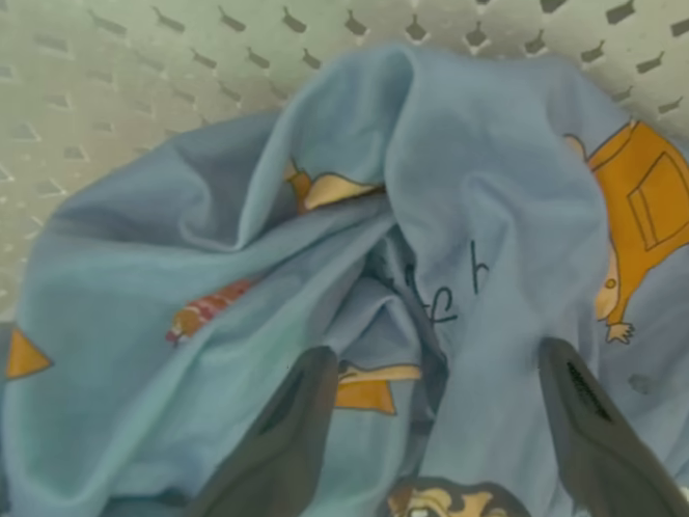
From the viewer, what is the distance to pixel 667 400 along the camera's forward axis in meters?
0.096

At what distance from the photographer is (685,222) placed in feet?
0.318

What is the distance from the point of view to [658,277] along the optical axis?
9.9 centimetres

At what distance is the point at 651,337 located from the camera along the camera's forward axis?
10.2 centimetres

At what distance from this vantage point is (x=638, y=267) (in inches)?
3.92
